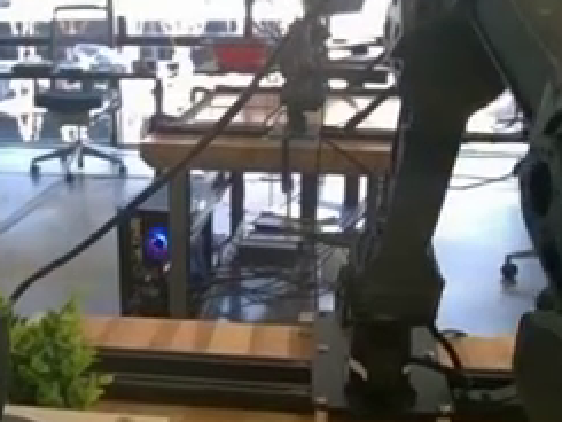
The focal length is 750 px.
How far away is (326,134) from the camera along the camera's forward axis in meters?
1.881

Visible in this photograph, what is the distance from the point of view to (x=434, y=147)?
53.3cm

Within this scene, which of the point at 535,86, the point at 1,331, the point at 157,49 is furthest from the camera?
the point at 157,49

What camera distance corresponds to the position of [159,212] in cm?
248.1

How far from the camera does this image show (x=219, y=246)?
2.832 metres

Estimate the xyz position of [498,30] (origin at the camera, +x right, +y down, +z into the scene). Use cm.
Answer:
(9.1, -7.6, 32.5)

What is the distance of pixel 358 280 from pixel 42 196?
3862 millimetres

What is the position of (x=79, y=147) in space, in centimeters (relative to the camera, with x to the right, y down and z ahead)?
(-124.9, -38.7, 447.8)

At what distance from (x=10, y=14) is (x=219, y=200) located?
8.024 ft

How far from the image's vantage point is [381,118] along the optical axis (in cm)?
205.0

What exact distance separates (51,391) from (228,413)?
0.206m

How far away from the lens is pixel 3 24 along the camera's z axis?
450.0cm

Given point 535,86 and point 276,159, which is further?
point 276,159

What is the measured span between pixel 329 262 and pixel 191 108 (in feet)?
3.229

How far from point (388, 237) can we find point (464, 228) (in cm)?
328.4

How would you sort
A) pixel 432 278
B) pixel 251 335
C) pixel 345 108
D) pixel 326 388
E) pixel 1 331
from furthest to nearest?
pixel 345 108, pixel 251 335, pixel 326 388, pixel 432 278, pixel 1 331

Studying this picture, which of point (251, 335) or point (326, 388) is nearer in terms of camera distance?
point (326, 388)

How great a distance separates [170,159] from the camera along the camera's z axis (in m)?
1.910

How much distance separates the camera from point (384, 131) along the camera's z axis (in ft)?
6.457

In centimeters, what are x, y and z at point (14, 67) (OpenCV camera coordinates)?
(-161.4, -86.7, 435.9)

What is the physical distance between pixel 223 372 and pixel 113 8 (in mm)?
4086

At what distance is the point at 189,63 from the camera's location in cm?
431.9

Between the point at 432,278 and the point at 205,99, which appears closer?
the point at 432,278
